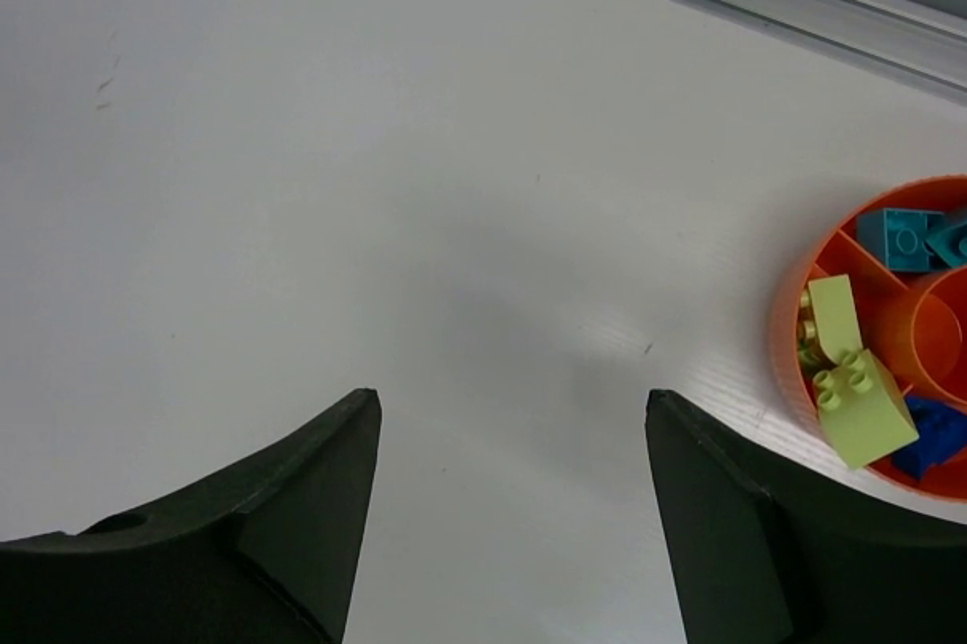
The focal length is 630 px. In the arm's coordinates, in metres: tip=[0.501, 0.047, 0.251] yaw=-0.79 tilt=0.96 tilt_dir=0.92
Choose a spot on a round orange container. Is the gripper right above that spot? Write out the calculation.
Round orange container: at (943, 328)
Spot straight below the gripper: (598, 380)
Offset right in the picture ≈ 0.192 m
Offset up in the picture ≈ 0.028 m
Picture right, in the arm's axes = (cos(yaw), sin(yaw)) = (cos(-0.79), sin(-0.79)) = (0.704, -0.710)
Picture up, in the arm's axes = (-sin(yaw), cos(yaw)) = (0.710, 0.704)
Move = offset right × picture right + offset up × picture up = 0.192 × (0.704, -0.710) + 0.028 × (0.710, 0.704) = (0.155, -0.117) m
New position = tip + move = (0.501, 0.047) + (0.155, -0.117) = (0.656, -0.070) m
Length of the move = √(0.155² + (-0.117)²) = 0.194 m
Lined up (within 0.02 m)? 0.194 ≥ 0.02, so no
